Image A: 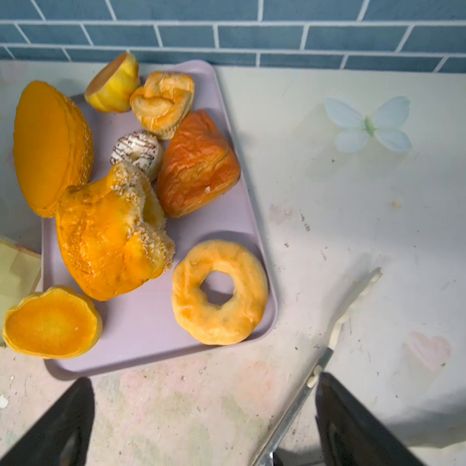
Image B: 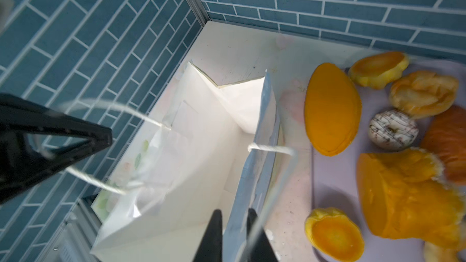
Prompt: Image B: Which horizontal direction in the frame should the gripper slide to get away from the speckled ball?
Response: left

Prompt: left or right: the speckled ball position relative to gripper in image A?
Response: left

